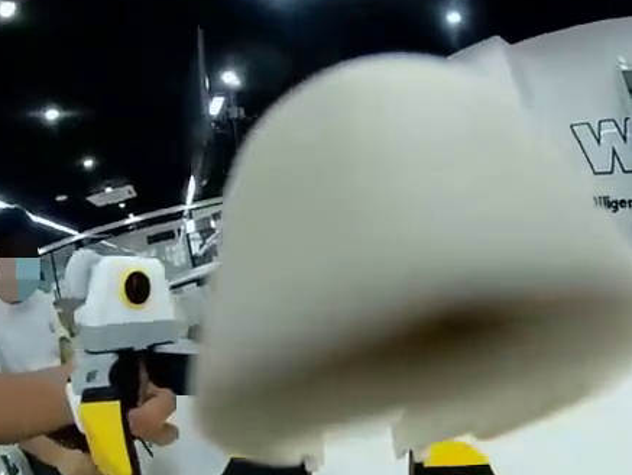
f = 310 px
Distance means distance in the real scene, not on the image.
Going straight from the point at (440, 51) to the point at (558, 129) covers 1.39 metres.
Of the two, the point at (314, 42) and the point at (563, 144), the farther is the point at (314, 42).
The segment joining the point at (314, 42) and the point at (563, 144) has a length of 2.45 metres.
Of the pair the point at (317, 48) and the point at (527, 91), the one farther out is the point at (317, 48).
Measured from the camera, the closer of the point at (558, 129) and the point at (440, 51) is the point at (558, 129).
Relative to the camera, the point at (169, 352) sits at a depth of 0.18 metres.
